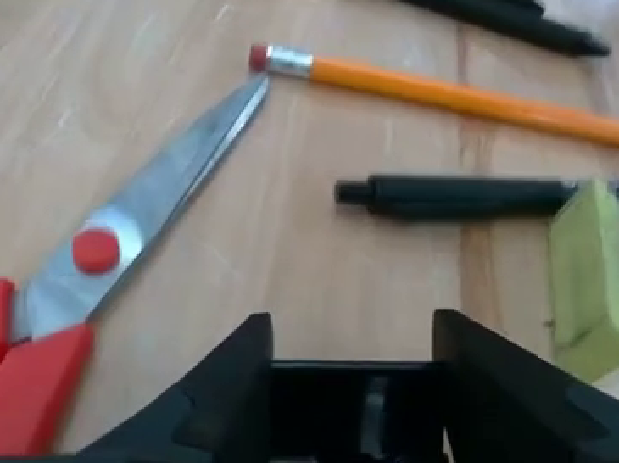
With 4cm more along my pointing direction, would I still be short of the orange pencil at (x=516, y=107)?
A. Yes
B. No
A. Yes
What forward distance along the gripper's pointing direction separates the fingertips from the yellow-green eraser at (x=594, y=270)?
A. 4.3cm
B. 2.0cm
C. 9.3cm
B. 2.0cm
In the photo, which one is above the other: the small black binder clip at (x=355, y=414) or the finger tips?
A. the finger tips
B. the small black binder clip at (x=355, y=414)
A. the finger tips
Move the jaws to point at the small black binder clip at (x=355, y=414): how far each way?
Right: 0.0cm, down: 0.7cm.
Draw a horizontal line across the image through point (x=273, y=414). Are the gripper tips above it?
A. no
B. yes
B. yes
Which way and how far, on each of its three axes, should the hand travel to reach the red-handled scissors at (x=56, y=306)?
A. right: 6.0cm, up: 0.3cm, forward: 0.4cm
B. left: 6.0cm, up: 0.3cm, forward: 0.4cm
B. left: 6.0cm, up: 0.3cm, forward: 0.4cm
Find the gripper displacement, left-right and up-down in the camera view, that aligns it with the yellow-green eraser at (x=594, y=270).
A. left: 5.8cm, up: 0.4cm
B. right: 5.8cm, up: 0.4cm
B. right: 5.8cm, up: 0.4cm
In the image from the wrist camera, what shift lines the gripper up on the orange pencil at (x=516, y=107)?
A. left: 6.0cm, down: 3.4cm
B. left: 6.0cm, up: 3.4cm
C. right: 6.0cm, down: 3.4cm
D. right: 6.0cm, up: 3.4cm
D. right: 6.0cm, up: 3.4cm
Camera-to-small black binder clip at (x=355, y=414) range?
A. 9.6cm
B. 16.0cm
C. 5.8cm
A. 9.6cm
